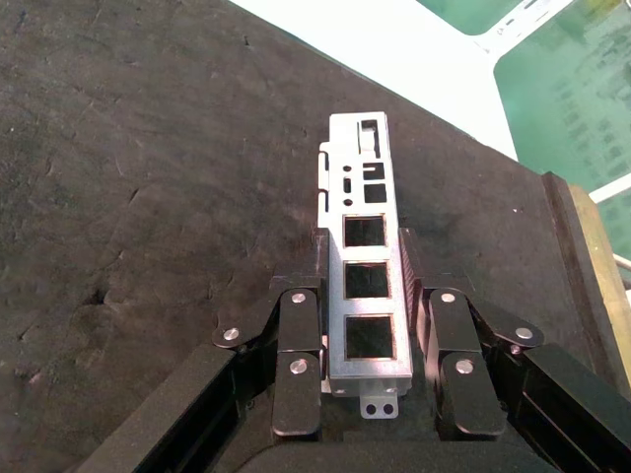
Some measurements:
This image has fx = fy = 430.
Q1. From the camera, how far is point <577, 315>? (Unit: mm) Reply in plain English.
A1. From where the picture was taken, point <577, 315> is about 274 mm away.

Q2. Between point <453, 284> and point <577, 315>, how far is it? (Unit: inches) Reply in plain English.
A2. Point <453, 284> lies at a distance from point <577, 315> of about 8.1 in.

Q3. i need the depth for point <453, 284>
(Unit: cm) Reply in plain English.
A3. Point <453, 284> appears at a camera distance of 12.4 cm.

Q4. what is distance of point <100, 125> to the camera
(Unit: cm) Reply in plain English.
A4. The depth of point <100, 125> is 14.2 cm.

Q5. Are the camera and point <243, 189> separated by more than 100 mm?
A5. Yes.

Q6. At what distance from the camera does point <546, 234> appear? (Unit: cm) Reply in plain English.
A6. The z-distance from the camera to point <546, 234> is 29.6 cm.

